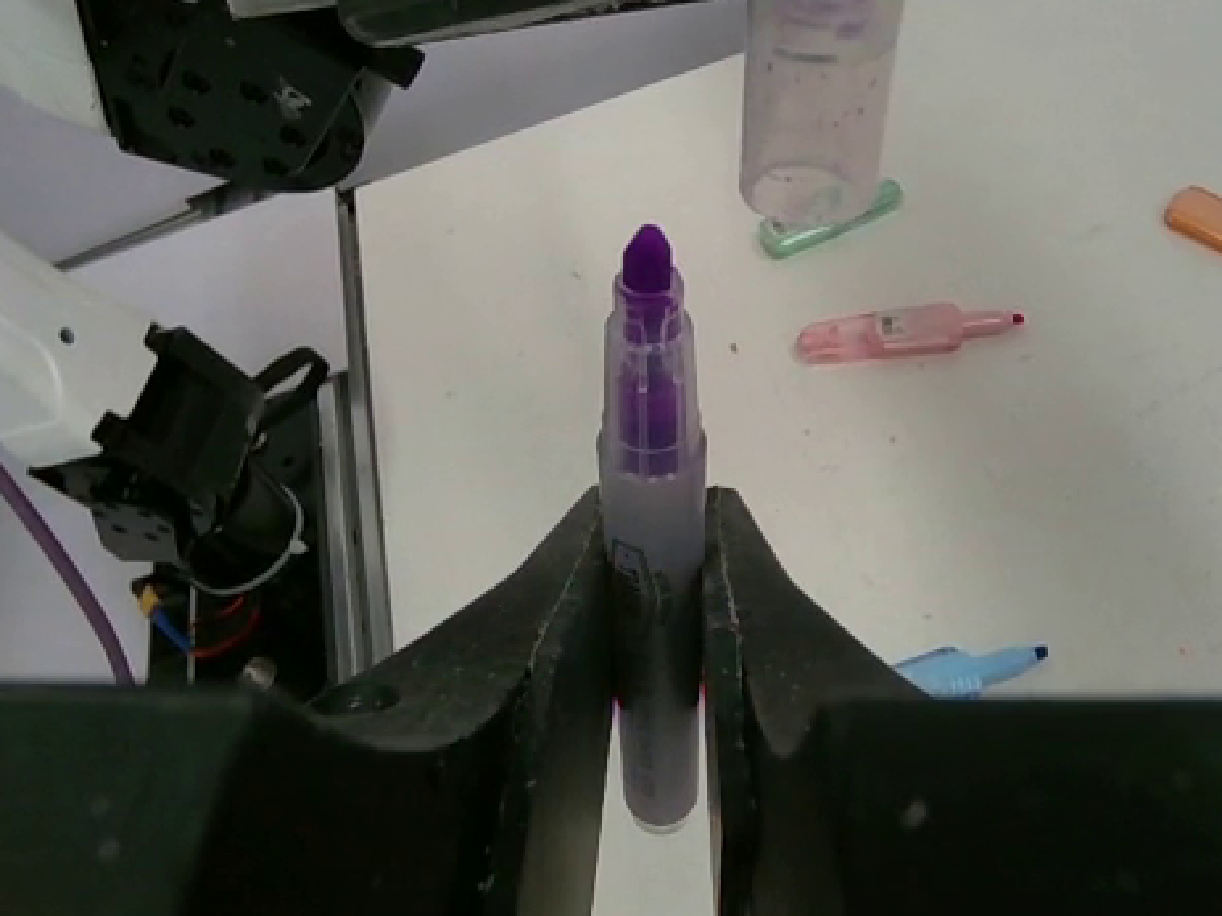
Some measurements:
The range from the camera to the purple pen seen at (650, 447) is 103 millimetres.
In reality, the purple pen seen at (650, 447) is 11 millimetres wide.
